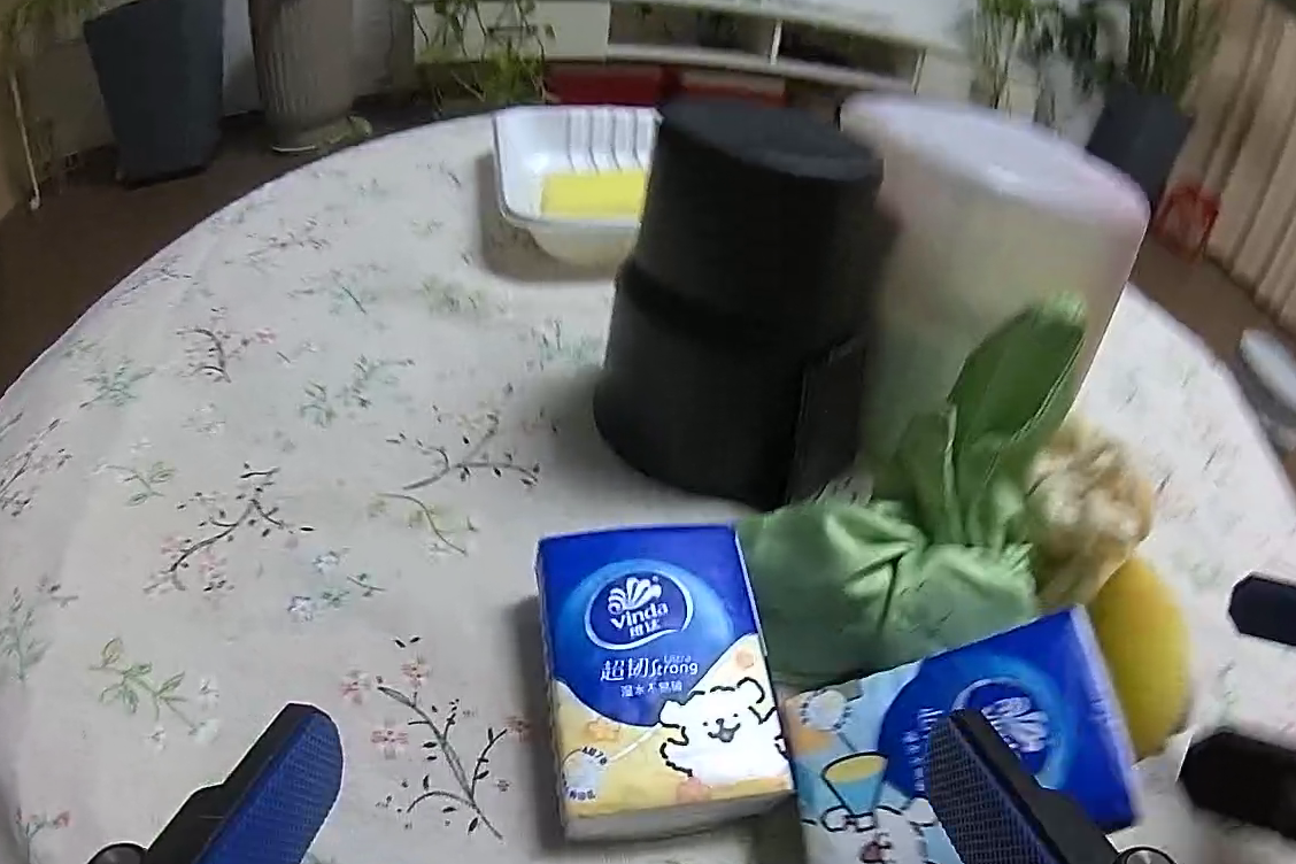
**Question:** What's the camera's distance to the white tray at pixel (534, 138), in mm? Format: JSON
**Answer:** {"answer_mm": 420}

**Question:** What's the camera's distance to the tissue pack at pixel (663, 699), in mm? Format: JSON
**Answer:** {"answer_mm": 154}

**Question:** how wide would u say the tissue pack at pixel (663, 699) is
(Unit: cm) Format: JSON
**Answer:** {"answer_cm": 5.0}

